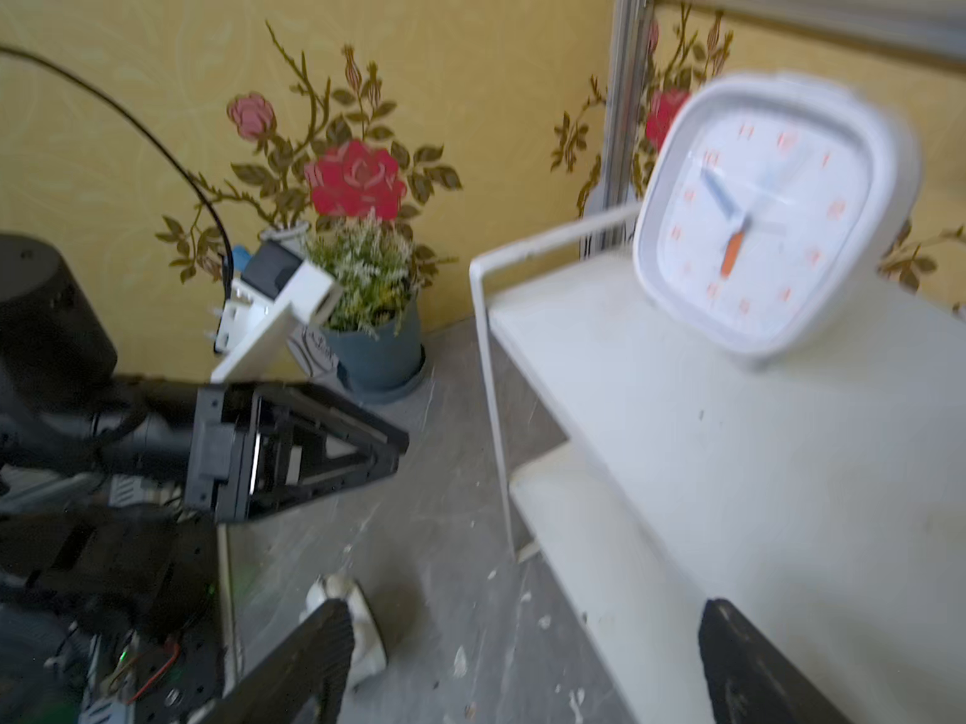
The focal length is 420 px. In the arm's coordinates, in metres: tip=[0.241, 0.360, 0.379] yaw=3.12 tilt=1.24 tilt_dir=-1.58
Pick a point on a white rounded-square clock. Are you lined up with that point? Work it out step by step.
White rounded-square clock: pixel (783, 186)
Spot straight below the gripper: (523, 668)
Error right in the picture: about 0.096 m
Error up in the picture: about 0.128 m
Picture right, in the arm's axes = (cos(yaw), sin(yaw)) = (cos(3.12), sin(3.12)) = (-1.000, 0.022)
Picture up, in the arm's axes = (-sin(yaw), cos(yaw)) = (-0.022, -1.000)
Move = error right * picture right + error up * picture up = 0.096 * (-1.000, 0.022) + 0.128 * (-0.022, -1.000) = (-0.099, -0.126) m
Goal = tip + move = (0.241, 0.360) + (-0.099, -0.126) = (0.142, 0.234) m
Length of the move = sqrt((-0.099)^2 + (-0.126)^2) = 0.160 m
Lined up (within 0.02 m)? 0.160 >= 0.02, so no
